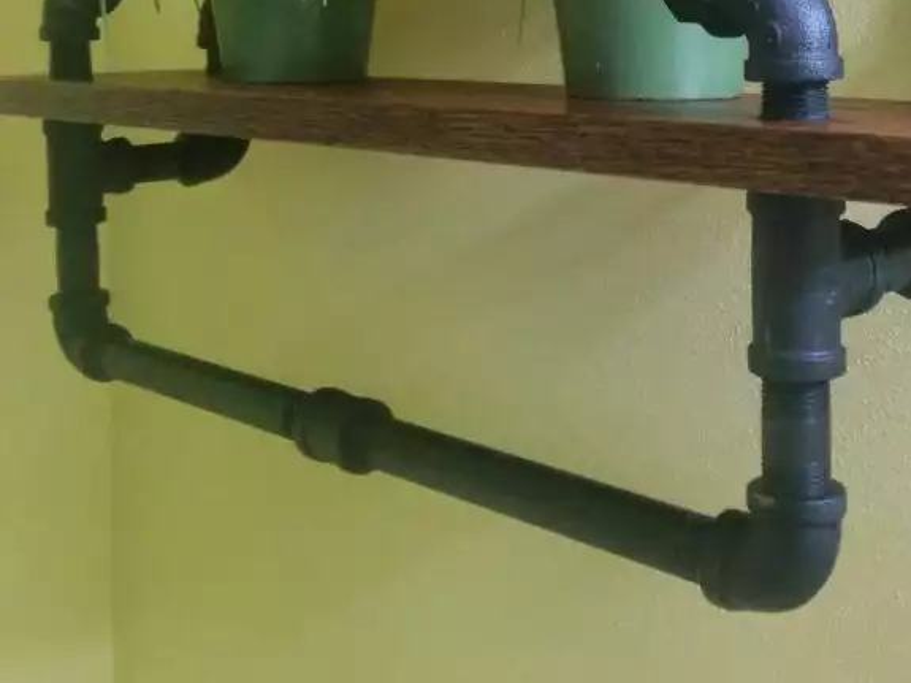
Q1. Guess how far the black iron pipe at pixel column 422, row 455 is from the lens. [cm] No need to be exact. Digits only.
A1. 96

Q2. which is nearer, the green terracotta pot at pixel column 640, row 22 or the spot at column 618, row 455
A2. green terracotta pot at pixel column 640, row 22

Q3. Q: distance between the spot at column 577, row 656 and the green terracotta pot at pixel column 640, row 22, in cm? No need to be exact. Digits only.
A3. 37

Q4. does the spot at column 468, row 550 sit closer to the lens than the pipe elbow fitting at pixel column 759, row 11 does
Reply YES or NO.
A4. NO.

